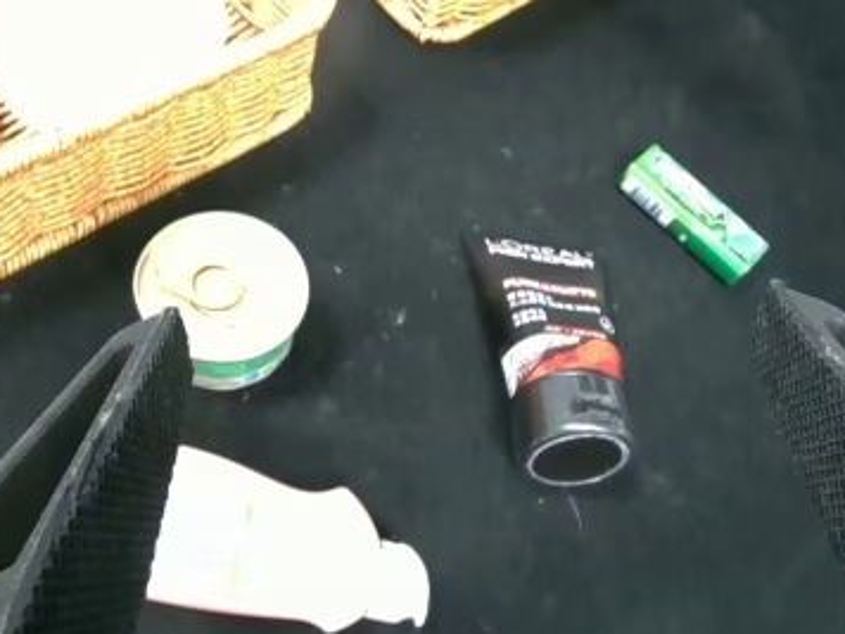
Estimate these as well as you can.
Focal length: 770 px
Q: Imagine arms parked at each side of the frame. Which arm, right or left, would need to stretch more to reach the bottle @ (274, 552)?
A: Right.
Q: If the tube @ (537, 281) is dragged toward the bottle @ (274, 552), which side of the tube trails, right or left?
A: Right.
Q: If a level laser beam moves downward across the image from its top, which of the bottle @ (274, 552) or the tube does it cross first?
A: The tube.
